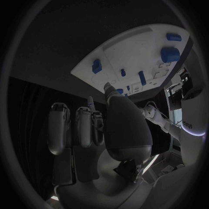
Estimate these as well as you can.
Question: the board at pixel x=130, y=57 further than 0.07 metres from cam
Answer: Yes.

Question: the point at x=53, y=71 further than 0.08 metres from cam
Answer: Yes.

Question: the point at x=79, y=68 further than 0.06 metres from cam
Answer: Yes.

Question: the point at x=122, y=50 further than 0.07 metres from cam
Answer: Yes.

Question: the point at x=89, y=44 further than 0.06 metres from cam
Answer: Yes.

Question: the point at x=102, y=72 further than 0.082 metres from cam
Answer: Yes.

